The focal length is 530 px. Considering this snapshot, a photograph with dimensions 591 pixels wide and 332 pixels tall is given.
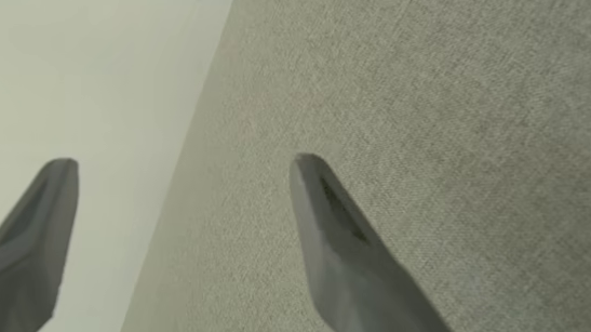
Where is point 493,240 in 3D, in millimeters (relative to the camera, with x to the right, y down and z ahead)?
(56, 21, 161)

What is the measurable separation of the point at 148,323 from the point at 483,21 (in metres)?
0.40

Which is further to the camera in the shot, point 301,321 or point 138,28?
point 138,28

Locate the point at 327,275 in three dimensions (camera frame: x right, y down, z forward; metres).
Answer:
(0.005, 0.018, 0.088)

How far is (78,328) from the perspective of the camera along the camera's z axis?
0.88 meters

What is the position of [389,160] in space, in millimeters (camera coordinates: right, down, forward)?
(34, -2, 202)

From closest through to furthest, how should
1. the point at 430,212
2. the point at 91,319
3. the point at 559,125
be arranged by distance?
1. the point at 559,125
2. the point at 430,212
3. the point at 91,319

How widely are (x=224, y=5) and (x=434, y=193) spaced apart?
0.50 m

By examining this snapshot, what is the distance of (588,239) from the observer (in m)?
0.14

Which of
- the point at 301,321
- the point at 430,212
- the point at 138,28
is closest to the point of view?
the point at 430,212

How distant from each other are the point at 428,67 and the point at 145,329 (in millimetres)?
387

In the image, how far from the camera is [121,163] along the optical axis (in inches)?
28.02

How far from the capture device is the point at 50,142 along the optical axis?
661 millimetres

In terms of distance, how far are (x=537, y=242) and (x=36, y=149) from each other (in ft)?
2.14

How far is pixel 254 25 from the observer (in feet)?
1.16

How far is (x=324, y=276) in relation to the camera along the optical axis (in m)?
0.09

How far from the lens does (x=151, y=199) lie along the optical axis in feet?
2.49

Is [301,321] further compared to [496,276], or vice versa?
[301,321]

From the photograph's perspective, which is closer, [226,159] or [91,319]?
[226,159]

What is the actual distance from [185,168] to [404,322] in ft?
1.29

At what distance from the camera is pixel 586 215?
0.463 feet

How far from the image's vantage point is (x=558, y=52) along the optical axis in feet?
0.50
